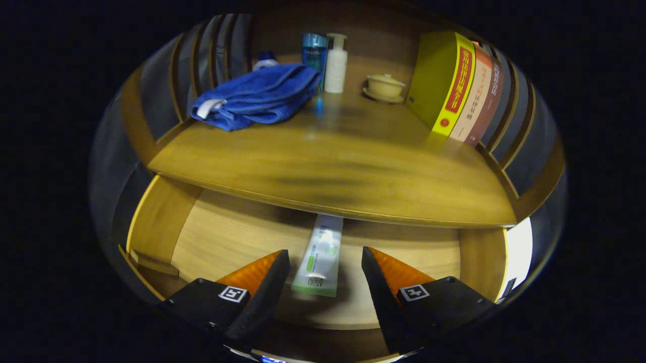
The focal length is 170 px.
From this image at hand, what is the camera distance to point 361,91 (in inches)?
12.56

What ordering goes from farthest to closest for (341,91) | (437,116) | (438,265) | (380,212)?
1. (341,91)
2. (437,116)
3. (438,265)
4. (380,212)

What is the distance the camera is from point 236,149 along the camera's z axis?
15.3 cm

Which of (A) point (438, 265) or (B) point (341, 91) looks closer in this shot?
(A) point (438, 265)

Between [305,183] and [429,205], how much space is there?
0.105 m

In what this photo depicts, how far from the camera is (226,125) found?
176 millimetres

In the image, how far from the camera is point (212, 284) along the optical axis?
60mm

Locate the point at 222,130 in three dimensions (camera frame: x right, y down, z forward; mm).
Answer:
(-145, -91, 183)

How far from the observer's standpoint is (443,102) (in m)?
0.172

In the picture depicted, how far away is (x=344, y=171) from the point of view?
14.0cm

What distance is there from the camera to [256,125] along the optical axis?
0.190 meters

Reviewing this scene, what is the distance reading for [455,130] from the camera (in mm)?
201

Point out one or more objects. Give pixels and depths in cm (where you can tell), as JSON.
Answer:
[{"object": "tube", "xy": [320, 257]}, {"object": "pulled-out drawer", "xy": [227, 236], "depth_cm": 18.1}, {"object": "desk", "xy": [328, 167], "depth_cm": 14.2}, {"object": "blue towel", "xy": [258, 95], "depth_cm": 15.8}]

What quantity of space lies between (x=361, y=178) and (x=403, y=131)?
0.432ft

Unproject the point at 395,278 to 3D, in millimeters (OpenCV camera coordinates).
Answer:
(44, 67, 86)

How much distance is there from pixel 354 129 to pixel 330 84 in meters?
0.199

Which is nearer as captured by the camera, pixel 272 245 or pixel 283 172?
pixel 283 172

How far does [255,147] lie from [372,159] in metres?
0.121
